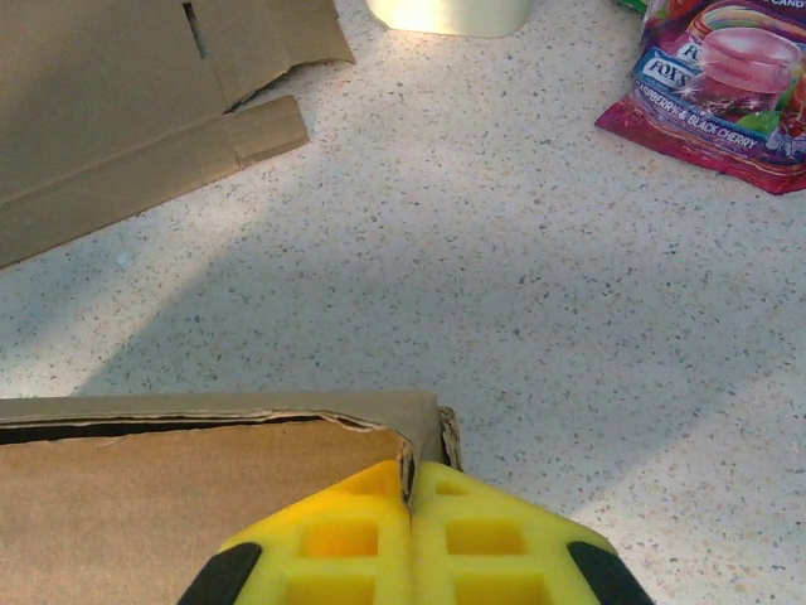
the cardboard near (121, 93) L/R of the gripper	left
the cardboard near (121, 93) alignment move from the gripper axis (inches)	left by 8.2; up by 2.2
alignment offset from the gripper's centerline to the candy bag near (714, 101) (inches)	right by 6.6; up by 2.2
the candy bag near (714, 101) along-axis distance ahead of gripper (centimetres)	22.5
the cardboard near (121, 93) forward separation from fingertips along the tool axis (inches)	12.4
